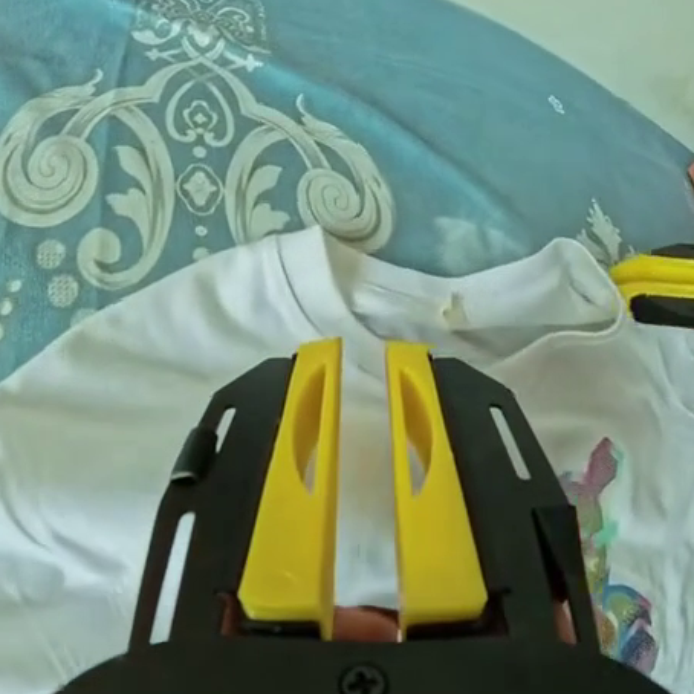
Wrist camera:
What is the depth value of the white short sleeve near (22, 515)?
0.187 m
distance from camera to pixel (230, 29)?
0.348 m
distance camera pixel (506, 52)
0.546 m
